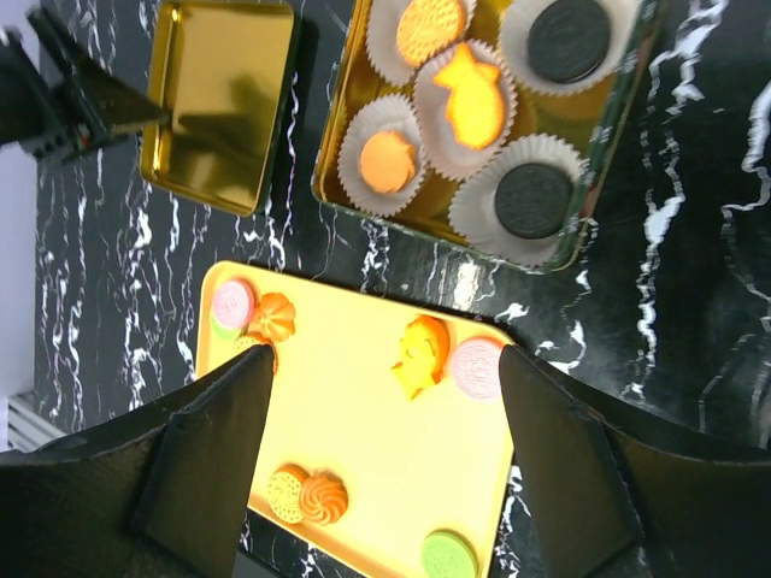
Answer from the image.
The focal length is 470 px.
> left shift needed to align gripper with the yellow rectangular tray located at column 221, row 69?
Yes
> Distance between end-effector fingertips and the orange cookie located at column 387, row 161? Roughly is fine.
Roughly 21 centimetres
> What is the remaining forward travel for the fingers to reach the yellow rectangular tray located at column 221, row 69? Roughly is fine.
Roughly 35 centimetres
